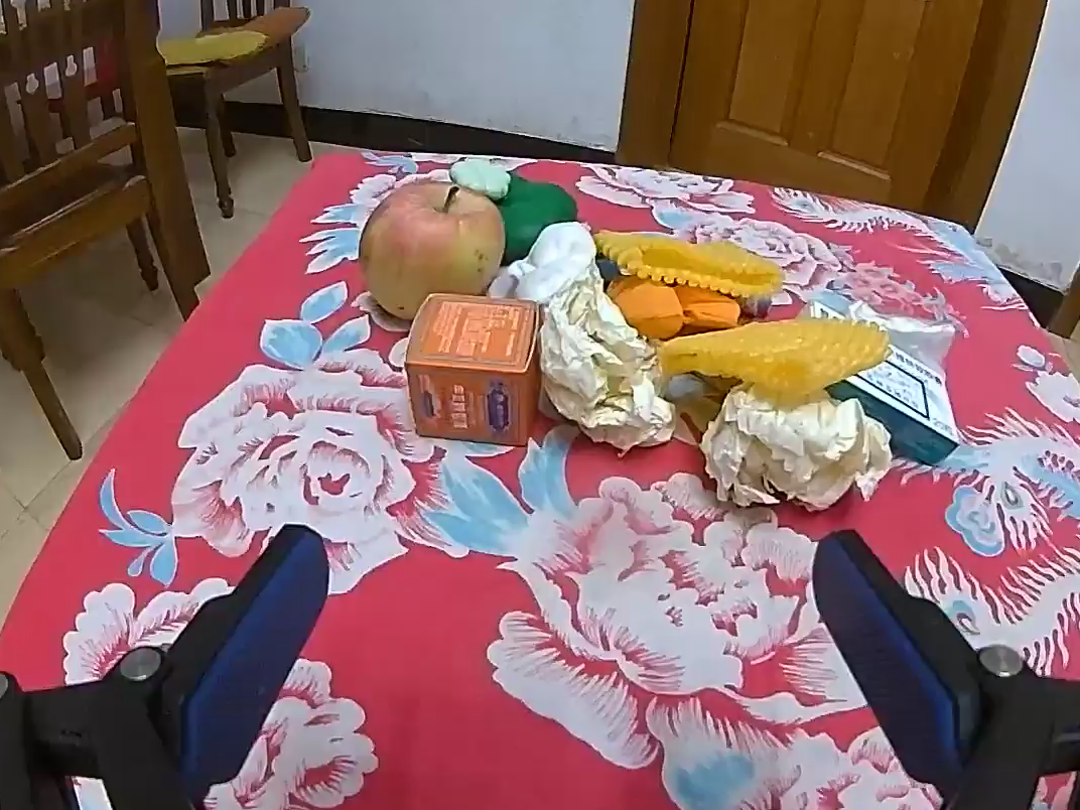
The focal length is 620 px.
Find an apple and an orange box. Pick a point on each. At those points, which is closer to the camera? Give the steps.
Apple: at (427, 239), depth ≈ 27.6 cm
Orange box: at (471, 349), depth ≈ 23.6 cm
Compare the depths: 23.6 < 27.6
Closer: orange box
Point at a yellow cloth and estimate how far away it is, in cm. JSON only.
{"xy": [231, 43], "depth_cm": 130.0}
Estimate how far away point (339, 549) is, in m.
0.213
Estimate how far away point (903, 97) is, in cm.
141.3
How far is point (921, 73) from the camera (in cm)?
134.9
